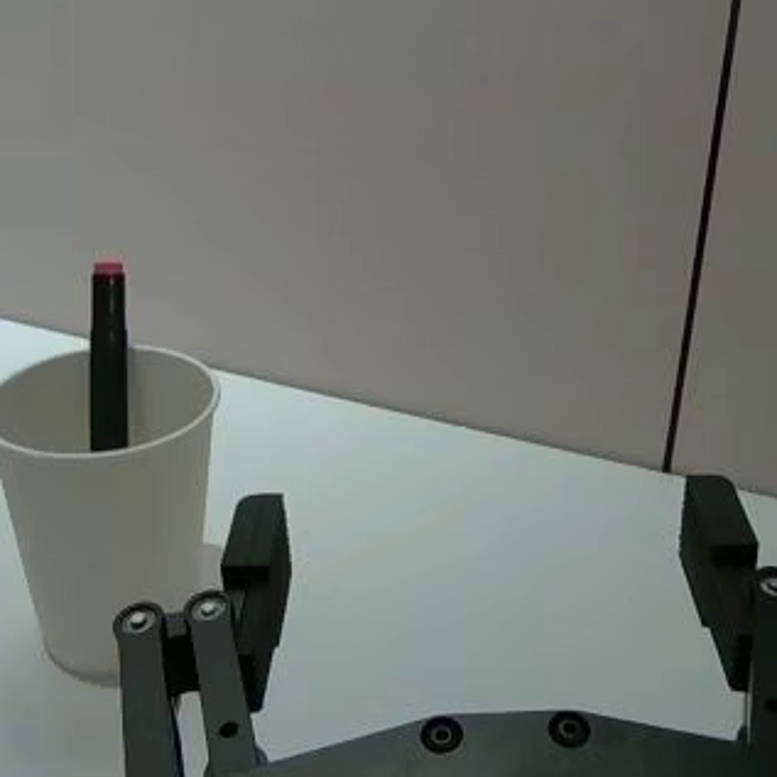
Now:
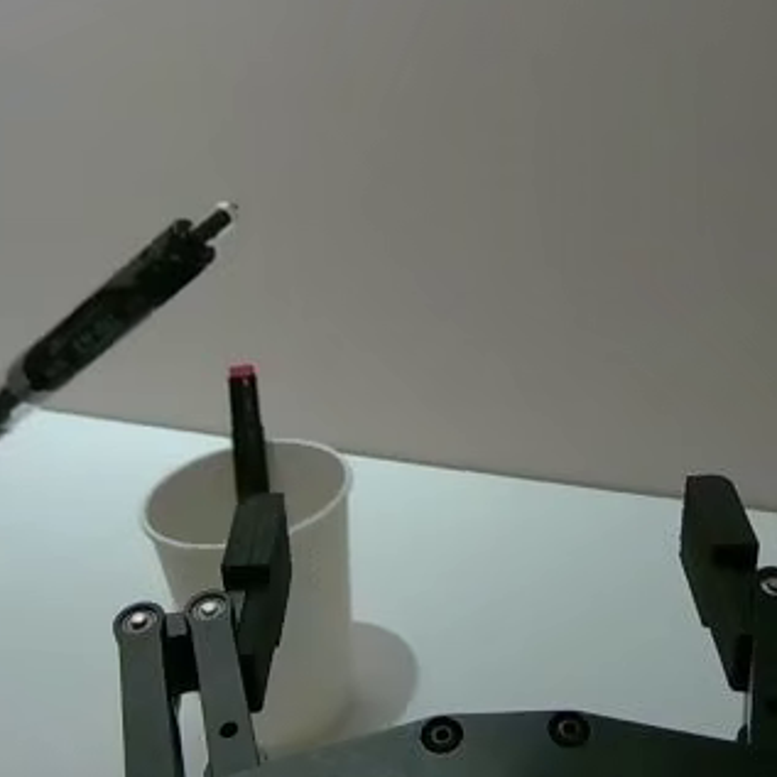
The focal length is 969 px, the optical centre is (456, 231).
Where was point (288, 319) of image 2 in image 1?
[162, 219]
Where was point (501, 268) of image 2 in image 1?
[398, 191]
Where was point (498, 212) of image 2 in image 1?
[403, 132]
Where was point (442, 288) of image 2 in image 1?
[333, 205]
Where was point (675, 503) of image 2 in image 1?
[545, 449]
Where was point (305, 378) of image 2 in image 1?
[173, 284]
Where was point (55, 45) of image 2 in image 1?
out of view
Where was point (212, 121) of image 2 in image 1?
out of view
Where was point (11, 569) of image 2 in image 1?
out of view
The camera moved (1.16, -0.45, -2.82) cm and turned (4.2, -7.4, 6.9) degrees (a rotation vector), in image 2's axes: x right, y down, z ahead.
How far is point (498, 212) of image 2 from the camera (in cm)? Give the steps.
In image 1: (403, 132)
Lens distortion: small
With the camera's turn undone = (403, 132) rotated by (-4.2, 7.4, -6.9) degrees = (521, 203)
Parallax in x = 521 - 498 = 23 px
Pixels from centre = 521 - 456 = 65 px
Depth = (focal length * move right - pixels from centre * move ahead) / parallax = (969 * 1.16 - 65 * (-2.82)) / 23 = (1124.04 - (-183.3)) / 23 = 1307.34 / 23 = 56.8 cm
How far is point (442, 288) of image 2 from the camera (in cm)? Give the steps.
In image 1: (333, 205)
Lens distortion: small
With the camera's turn undone = (333, 205) rotated by (-4.2, 7.4, -6.9) degrees = (461, 283)
Parallax in x = 461 - 442 = 19 px
Pixels from centre = 461 - 456 = 5 px
Depth = (focal length * move right - pixels from centre * move ahead) / parallax = (969 * 1.16 - 5 * (-2.82)) / 19 = (1124.04 - (-14.1)) / 19 = 1138.14 / 19 = 59.9 cm
